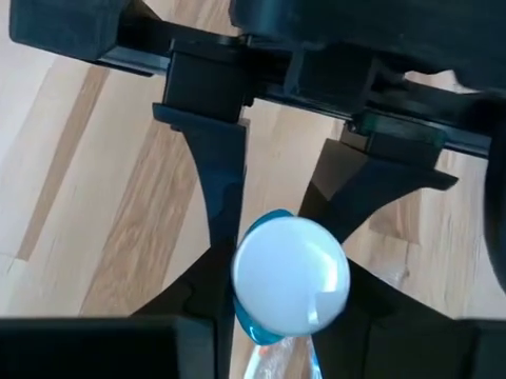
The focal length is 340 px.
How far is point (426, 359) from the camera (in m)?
0.045
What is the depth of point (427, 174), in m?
0.099
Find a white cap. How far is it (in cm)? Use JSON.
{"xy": [291, 271], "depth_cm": 6.5}
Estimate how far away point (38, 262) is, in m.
0.227
